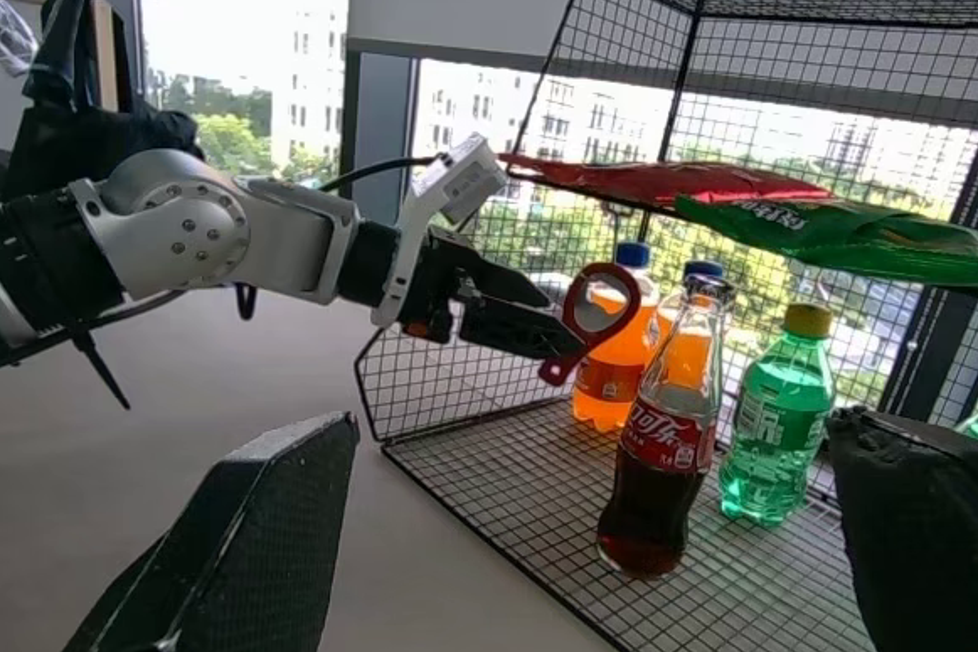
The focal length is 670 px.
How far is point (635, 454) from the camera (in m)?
0.39
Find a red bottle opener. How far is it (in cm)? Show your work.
Pixel: (591, 324)
Edge pixels: (547, 383), (624, 268)
Apparent size = sqrt((624 - 547)^2 + (383 - 268)^2) = 138 px
Physical size: about 9.2 cm
Distance = focal length * physical size / apparent size = 670 * 9.2 / 138 = 44.7 cm
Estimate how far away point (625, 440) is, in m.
0.39
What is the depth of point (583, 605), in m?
0.36
